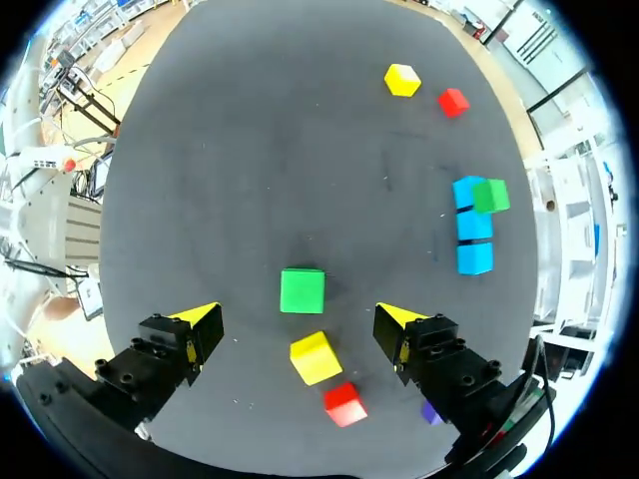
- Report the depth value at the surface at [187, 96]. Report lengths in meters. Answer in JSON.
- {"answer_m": 0.188}
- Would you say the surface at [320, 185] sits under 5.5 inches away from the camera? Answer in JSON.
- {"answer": false}
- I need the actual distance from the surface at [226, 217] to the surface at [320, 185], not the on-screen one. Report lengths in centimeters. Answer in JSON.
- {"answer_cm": 8.8}
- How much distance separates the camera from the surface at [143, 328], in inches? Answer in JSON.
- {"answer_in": 2.2}
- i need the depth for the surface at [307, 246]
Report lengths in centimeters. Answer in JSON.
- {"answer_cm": 17.7}
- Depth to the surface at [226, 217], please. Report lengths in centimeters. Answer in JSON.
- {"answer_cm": 17.6}
